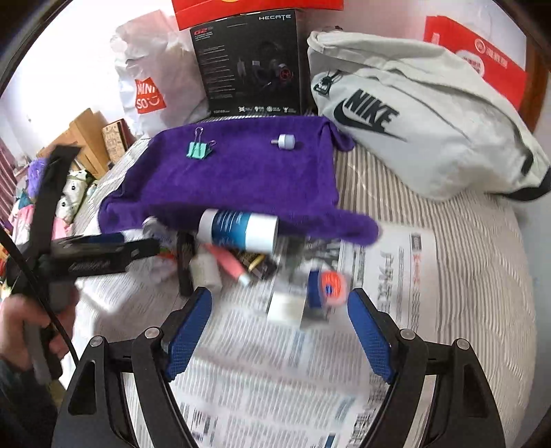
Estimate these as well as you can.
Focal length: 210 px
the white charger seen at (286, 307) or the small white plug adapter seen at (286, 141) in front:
the white charger
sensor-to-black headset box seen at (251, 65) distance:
304 mm
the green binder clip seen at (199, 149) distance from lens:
319 mm
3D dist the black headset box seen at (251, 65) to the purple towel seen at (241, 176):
236 mm
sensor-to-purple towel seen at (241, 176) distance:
288 mm
